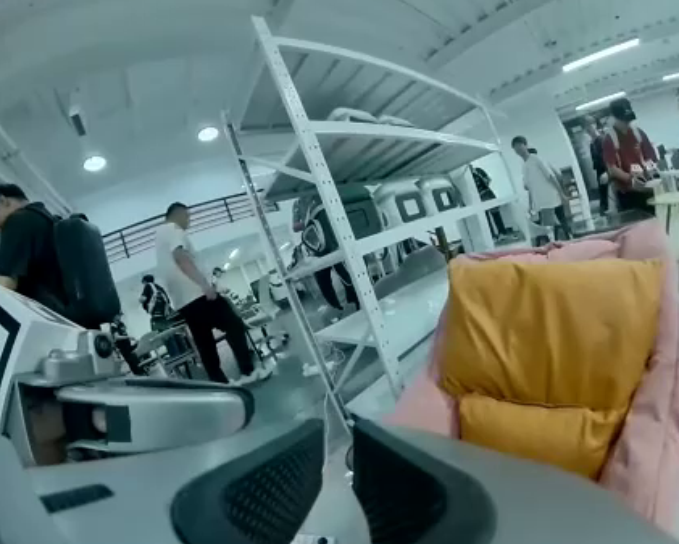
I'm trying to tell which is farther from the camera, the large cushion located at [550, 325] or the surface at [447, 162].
Between the large cushion located at [550, 325] and the surface at [447, 162], the greater distance from the camera belongs to the surface at [447, 162].

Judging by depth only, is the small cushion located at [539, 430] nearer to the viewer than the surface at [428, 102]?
yes

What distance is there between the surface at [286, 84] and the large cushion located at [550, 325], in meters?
Measured in 3D, the distance from the surface at [286, 84] to the large cushion located at [550, 325] is 0.989m.

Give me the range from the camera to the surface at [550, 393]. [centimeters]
Relative to the camera, the surface at [550, 393] sits at a depth of 37.4cm.

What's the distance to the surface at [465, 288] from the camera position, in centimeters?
The camera is separated from the surface at [465, 288] by 57.8cm.

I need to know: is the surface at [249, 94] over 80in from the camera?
no

